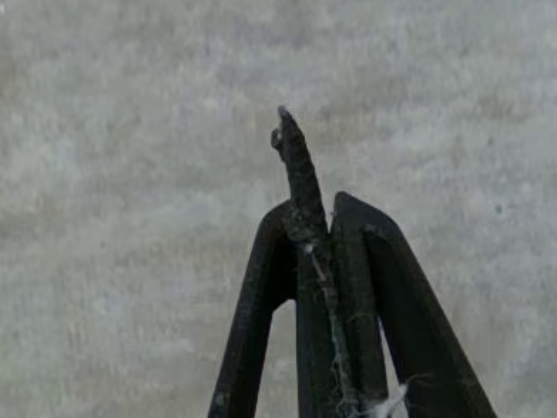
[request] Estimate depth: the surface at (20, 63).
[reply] 713 millimeters
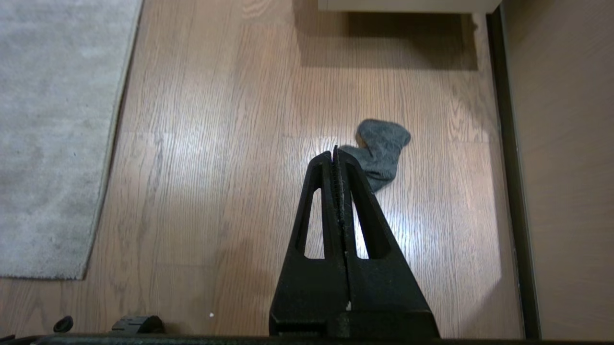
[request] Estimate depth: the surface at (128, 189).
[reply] 699 millimeters
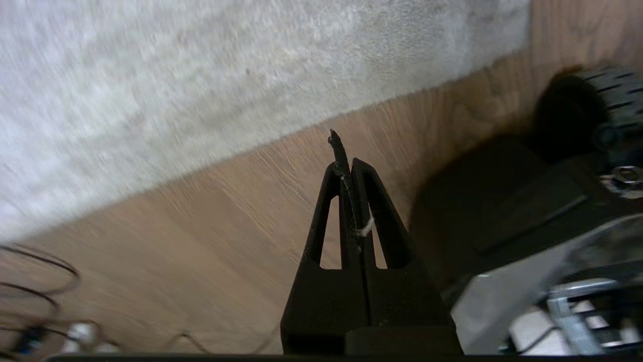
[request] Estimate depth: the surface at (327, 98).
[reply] 438 millimeters
